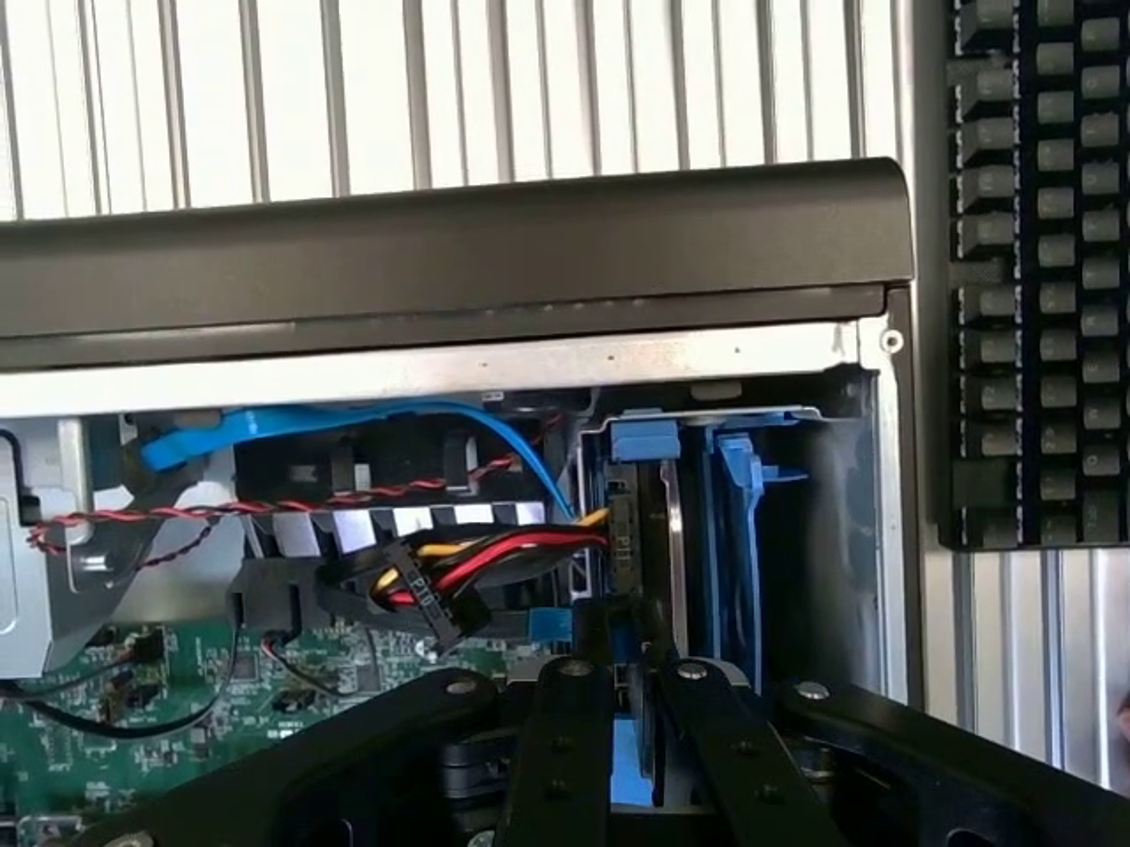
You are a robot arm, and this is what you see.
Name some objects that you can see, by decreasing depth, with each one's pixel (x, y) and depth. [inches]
green motherboard: [55, 780]; 13.0 in
black keyboard: [1040, 104]; 10.9 in
blue plastic drive bracket: [745, 472]; 7.3 in

